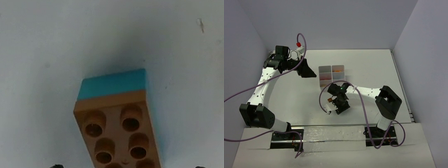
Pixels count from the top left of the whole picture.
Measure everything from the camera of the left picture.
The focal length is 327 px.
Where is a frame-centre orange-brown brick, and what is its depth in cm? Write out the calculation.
Location: (118, 154)
Opposite edges: (86, 147), (153, 135)
Span in the image = sqrt((153 - 86)**2 + (147 - 135)**2) = 68 px
True span ~ 3.1 cm
Depth = focal length * true span / span in the image = 327 * 3.1 / 68 = 14.9 cm
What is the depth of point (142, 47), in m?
0.149
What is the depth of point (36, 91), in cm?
16.4
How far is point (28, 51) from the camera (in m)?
0.151
